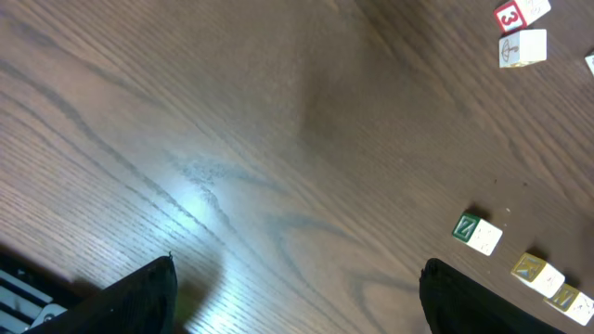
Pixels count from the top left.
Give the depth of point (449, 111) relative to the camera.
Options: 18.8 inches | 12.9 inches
12.9 inches
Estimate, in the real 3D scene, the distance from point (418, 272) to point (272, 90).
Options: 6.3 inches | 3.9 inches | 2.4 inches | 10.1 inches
10.1 inches
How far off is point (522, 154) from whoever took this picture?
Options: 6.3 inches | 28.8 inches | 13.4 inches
13.4 inches
